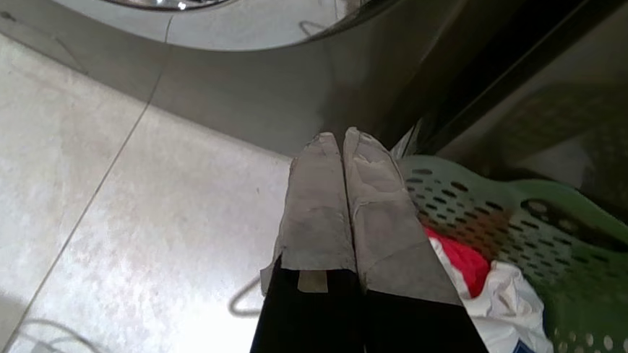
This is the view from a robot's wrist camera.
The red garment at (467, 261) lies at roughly 25.2 in from the camera.
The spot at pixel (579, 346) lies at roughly 24.5 in from the camera.
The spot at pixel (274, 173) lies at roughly 29.5 in from the camera.
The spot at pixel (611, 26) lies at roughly 10.2 in from the camera.
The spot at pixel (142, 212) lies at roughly 28.2 in from the camera.
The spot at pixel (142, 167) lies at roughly 28.8 in from the camera.
